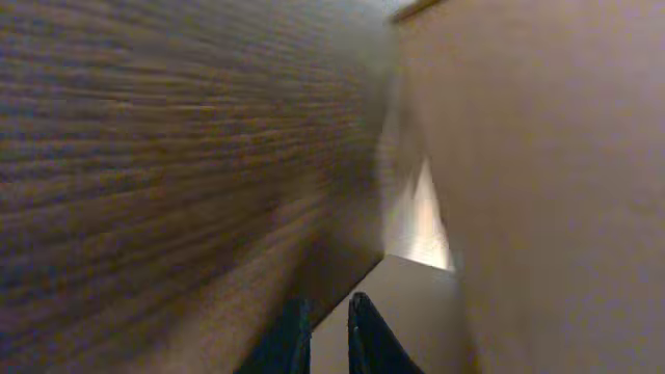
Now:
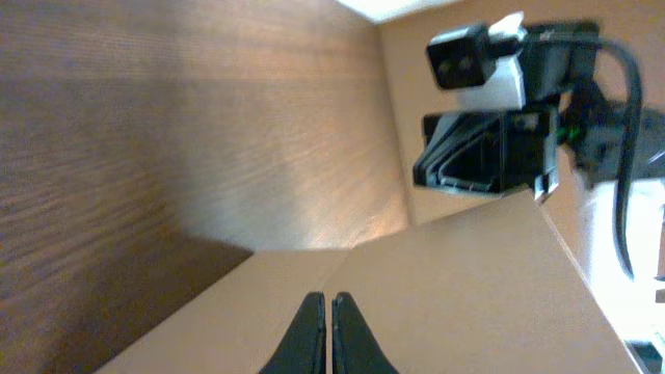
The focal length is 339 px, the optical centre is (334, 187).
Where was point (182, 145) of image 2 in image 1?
[376, 113]
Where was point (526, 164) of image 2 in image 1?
out of view
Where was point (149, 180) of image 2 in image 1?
[348, 145]
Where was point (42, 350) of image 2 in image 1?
[231, 342]
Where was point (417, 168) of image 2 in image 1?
moved
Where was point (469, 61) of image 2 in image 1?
out of view
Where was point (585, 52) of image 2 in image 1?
out of view
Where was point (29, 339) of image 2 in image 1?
[226, 325]
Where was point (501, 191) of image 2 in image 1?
out of view
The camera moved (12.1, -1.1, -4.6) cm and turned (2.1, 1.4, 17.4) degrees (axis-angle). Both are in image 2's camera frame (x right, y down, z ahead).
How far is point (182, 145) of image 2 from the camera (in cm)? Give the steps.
Match in image 1: (376, 113)
Lens distortion: small
Without the rotation = (376, 113) rotated by (-2.1, -1.4, -17.4) degrees = (346, 118)
Disparity in x = 346 − 182 = 164 px
Pixels from centre = 346 − 334 = 12 px
Depth = (focal length × move right − pixels from centre × move ahead) ÷ disparity = (339 × 12.1 − 12 × (-4.6)) ÷ 164 = (4101.9 − (-55.2)) ÷ 164 = 4157.1 ÷ 164 = 25.3 cm
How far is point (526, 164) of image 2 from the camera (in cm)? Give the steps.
Match in image 1: out of view, so can't triangulate
Estimated depth ≈ 24.8 cm
